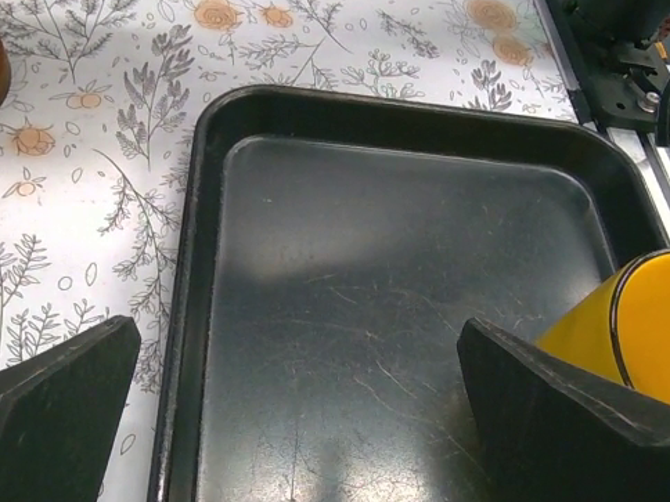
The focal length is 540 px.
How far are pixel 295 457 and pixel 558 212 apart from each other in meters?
0.200

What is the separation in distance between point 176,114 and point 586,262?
234 mm

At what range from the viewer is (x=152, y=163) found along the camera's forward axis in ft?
0.878

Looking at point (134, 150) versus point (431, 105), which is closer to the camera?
point (134, 150)

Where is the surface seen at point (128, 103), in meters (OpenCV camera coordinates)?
(-0.111, -0.080, 0.285)

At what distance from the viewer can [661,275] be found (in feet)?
0.632

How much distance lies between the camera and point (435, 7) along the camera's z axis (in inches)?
15.39

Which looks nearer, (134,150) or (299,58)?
(134,150)

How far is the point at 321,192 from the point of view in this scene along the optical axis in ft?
0.916

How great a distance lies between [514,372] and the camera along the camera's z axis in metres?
0.113

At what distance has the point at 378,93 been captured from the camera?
0.330m

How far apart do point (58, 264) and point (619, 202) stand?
289mm

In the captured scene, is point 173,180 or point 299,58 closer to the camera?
point 173,180

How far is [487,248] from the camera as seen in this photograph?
28.3 cm

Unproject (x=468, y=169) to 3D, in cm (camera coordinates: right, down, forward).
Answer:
(7.6, -4.6, 31.0)

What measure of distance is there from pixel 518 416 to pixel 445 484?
0.395 feet

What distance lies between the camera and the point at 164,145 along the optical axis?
0.902 feet

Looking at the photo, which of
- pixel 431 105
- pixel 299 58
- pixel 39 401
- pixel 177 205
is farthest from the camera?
pixel 299 58

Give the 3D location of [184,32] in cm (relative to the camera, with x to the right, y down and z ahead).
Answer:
(-9.1, -13.2, 32.3)

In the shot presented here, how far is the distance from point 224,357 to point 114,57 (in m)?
0.191

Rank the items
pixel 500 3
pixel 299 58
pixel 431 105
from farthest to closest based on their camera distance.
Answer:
pixel 500 3 > pixel 299 58 > pixel 431 105

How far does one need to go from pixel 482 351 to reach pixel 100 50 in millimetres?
277

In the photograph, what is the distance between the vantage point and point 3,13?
0.987ft
